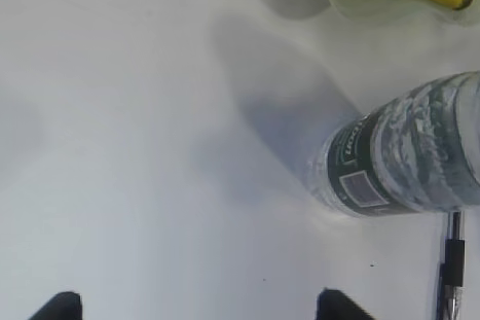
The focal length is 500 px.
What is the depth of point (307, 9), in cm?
33.5
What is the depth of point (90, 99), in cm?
31.0
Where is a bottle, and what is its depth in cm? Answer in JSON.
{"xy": [437, 149], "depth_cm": 20.8}
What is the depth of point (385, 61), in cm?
34.0
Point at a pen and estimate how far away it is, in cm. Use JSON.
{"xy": [450, 285], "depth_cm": 32.7}
